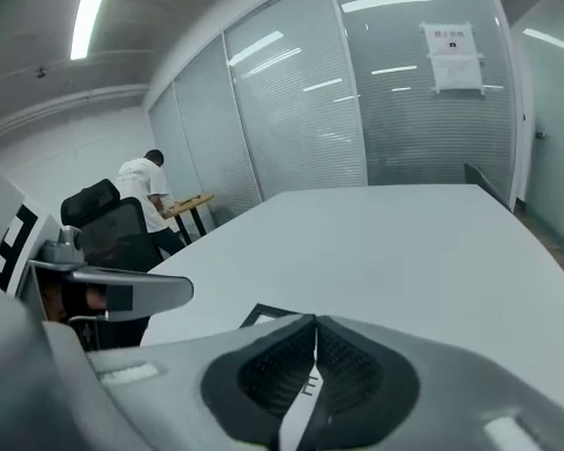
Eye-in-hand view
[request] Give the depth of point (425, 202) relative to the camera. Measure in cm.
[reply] 47.7 centimetres
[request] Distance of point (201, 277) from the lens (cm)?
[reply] 43.5 centimetres
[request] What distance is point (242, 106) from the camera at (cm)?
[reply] 159.4 centimetres
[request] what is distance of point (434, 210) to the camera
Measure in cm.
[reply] 41.5 centimetres
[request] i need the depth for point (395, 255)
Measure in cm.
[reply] 31.2 centimetres
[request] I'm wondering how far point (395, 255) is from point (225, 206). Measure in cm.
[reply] 238.5 centimetres
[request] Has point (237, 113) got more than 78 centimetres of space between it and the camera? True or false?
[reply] True
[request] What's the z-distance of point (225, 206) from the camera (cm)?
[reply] 244.7 centimetres
